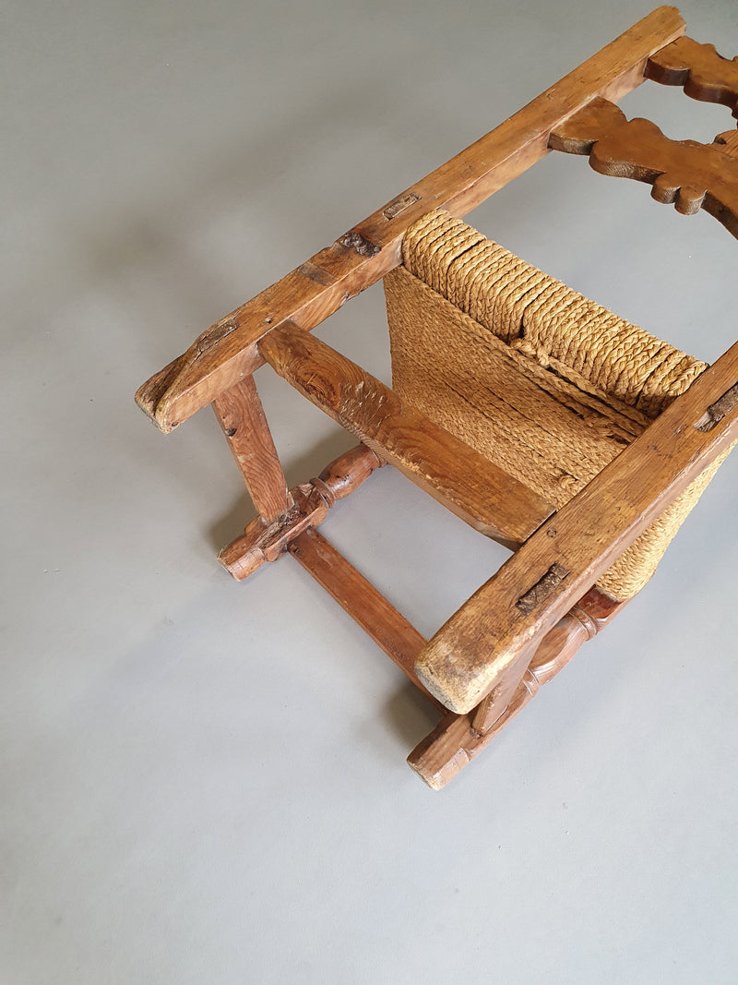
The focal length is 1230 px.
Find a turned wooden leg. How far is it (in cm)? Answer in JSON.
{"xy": [492, 708], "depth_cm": 130.7}
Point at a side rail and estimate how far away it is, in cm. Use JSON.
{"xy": [392, 223], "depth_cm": 134.5}
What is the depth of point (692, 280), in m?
1.862
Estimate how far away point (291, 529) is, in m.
1.588
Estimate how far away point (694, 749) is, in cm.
145.6
